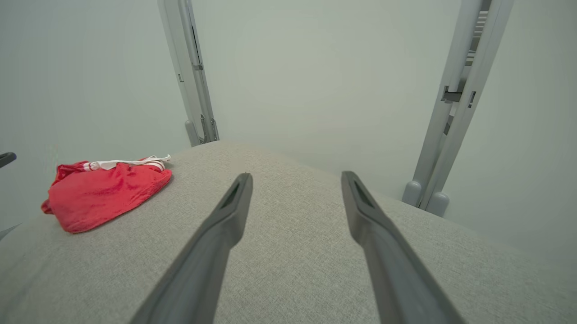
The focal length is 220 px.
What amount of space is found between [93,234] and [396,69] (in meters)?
0.69

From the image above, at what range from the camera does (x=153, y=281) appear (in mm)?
249

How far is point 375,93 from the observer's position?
59.7cm

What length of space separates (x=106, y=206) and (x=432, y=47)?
27.48 inches

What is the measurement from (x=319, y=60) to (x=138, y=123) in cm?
80.4

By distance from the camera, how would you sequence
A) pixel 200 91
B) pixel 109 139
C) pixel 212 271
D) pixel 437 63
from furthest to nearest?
pixel 200 91 → pixel 109 139 → pixel 437 63 → pixel 212 271

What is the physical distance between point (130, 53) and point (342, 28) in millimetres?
805

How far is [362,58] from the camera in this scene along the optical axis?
585 millimetres

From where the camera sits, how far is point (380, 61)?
1.833 feet

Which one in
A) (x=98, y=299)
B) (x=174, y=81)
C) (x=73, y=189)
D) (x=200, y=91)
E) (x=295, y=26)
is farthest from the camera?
(x=200, y=91)

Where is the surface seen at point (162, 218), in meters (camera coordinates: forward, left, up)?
(0.336, 0.191, -0.088)

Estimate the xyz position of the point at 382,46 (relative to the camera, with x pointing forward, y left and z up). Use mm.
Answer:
(542, -231, 284)

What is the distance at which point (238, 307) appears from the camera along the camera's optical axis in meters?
0.22

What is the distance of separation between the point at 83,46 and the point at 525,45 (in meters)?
1.21

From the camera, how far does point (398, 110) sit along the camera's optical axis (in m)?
0.58

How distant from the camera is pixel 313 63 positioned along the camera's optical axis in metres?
0.69

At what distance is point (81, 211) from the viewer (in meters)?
0.32

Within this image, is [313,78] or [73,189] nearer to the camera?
[73,189]

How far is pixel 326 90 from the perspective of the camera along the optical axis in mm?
693

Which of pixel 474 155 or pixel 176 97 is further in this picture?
pixel 176 97

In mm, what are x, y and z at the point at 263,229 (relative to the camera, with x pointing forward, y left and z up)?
(308, 35, -94)

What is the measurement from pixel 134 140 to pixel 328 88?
84.9 centimetres

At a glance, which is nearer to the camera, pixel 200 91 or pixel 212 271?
pixel 212 271
